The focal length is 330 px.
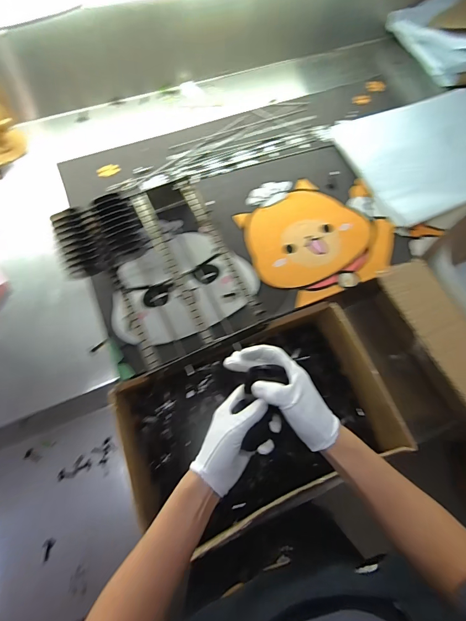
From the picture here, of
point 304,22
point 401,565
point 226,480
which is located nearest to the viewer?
point 401,565

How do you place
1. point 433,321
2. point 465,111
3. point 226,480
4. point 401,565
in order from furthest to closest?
point 465,111
point 433,321
point 226,480
point 401,565

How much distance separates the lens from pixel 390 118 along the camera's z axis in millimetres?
724

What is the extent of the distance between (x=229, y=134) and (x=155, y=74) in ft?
1.098

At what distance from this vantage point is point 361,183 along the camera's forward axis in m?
0.670

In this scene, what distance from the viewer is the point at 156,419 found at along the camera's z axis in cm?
54.7

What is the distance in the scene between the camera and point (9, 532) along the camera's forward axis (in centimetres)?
55.0

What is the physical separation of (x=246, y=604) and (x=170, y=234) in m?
0.531

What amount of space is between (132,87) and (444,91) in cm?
78.6

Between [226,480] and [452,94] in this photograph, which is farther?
[452,94]

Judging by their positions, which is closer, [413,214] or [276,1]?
[413,214]

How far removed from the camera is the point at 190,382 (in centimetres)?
55.5

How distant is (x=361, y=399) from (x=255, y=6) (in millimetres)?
905

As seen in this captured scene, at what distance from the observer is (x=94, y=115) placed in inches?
28.39

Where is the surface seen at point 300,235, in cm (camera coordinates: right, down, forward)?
(12.9, -14.4, 62.4)

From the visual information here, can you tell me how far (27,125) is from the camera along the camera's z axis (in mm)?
683

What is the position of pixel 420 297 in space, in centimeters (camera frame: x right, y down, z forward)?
(30.4, -2.1, 53.0)

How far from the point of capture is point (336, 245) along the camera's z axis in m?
0.614

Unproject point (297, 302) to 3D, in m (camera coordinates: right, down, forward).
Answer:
(0.112, -0.013, 0.571)

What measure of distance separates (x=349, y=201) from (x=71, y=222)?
513 millimetres

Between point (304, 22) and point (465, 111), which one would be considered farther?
point (304, 22)

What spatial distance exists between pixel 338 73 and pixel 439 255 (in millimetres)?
625

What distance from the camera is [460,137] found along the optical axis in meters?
0.699
